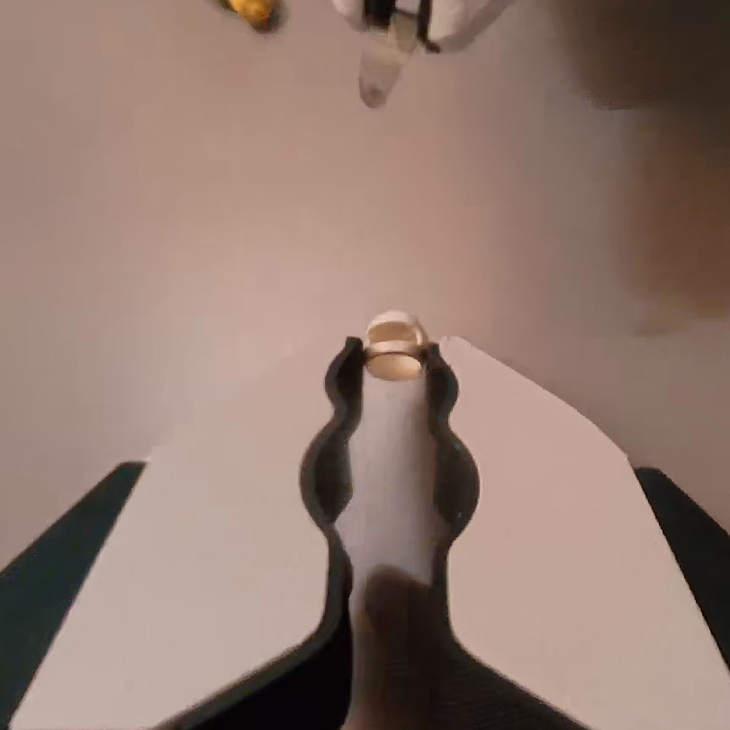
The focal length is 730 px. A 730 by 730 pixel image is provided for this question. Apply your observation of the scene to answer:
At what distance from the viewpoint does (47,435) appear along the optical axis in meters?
0.192

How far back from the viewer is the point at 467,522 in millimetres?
91

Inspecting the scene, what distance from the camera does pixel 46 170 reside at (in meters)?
0.221

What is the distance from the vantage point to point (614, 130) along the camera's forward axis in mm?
161

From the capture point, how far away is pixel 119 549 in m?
0.081

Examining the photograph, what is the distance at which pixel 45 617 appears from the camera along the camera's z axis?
73 mm

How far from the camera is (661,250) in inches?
5.90
